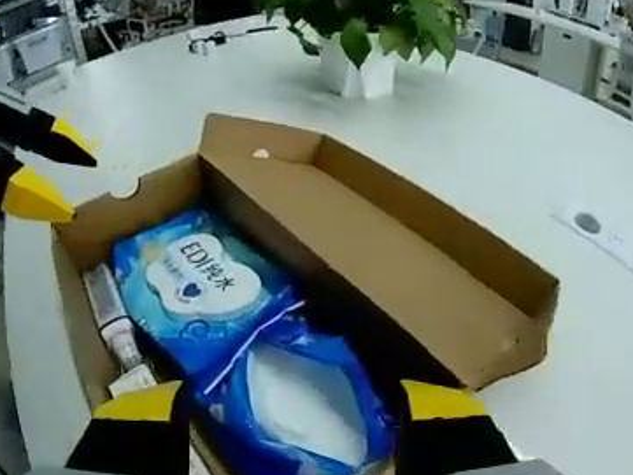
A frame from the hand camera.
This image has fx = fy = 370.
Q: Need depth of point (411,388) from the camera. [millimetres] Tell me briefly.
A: Roughly 99 millimetres from the viewpoint.
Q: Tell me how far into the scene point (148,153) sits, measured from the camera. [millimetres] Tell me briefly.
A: About 519 millimetres from the camera.
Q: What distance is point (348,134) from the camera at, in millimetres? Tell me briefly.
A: It's 531 millimetres away.
